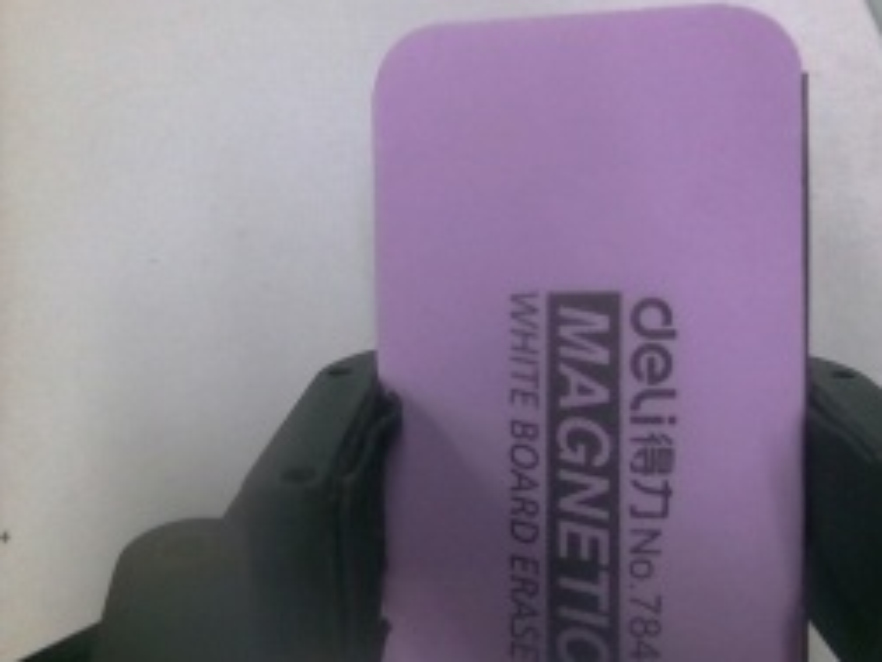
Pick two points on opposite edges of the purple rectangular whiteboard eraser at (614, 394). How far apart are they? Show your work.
Actual span ≈ 4.5 cm
Edges: (400, 394), (803, 394)
Span in pixels = 803 - 400 = 403 px
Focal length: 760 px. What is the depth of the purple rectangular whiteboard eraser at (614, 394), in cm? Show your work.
Depth = focal length × actual span / span in pixels = 760 × 4.5 / 403 = 8.5 cm
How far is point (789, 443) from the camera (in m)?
0.083
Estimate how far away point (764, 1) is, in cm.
15.3
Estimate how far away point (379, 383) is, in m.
0.091
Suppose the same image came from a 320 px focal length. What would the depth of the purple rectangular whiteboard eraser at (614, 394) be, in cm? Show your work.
Depth = focal length × actual span / span in pixels = 320 × 4.5 / 403 = 3.6 cm
